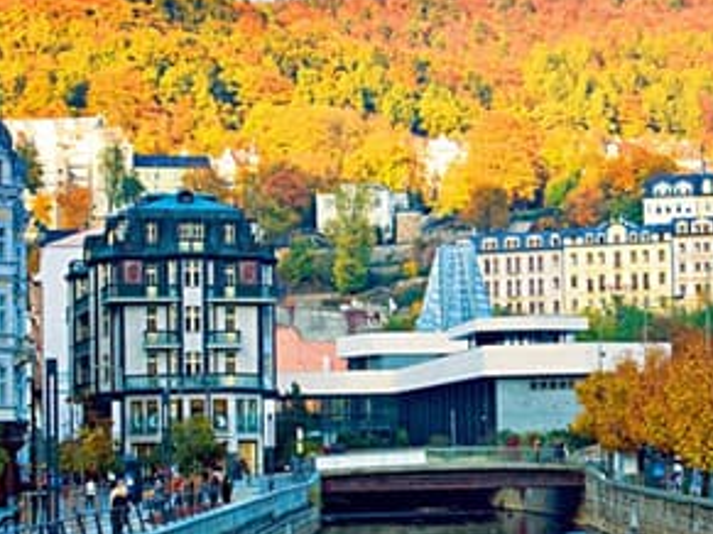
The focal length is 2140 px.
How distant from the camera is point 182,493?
221ft

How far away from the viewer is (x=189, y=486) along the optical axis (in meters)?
73.9

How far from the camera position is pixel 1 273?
79.9m

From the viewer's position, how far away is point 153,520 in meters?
56.3

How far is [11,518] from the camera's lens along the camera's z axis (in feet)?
178

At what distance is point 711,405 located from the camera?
73126mm
